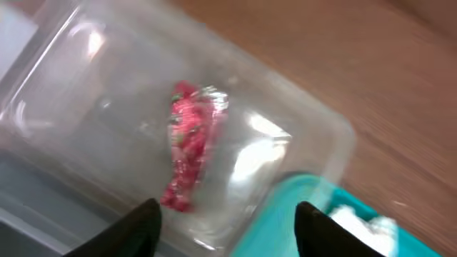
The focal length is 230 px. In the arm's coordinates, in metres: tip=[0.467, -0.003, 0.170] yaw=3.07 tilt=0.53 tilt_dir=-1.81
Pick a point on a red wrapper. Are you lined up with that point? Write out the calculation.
Red wrapper: at (198, 103)
Where the gripper would land: (213, 167)
Offset right in the picture ≈ -0.017 m
Offset up in the picture ≈ 0.070 m
Picture right, in the arm's axes = (cos(yaw), sin(yaw)) = (cos(3.07), sin(3.07)) = (-0.997, 0.072)
Picture up, in the arm's axes = (-sin(yaw), cos(yaw)) = (-0.072, -0.997)
Move = offset right × picture right + offset up × picture up = -0.017 × (-0.997, 0.072) + 0.070 × (-0.072, -0.997) = (0.012, -0.071) m
Target = tip + move = (0.467, -0.003) + (0.012, -0.071) = (0.479, -0.074) m
Distance to move = √(0.012² + (-0.071)²) = 0.072 m
Lined up (within 0.02 m)? 0.072 ≥ 0.02, so no
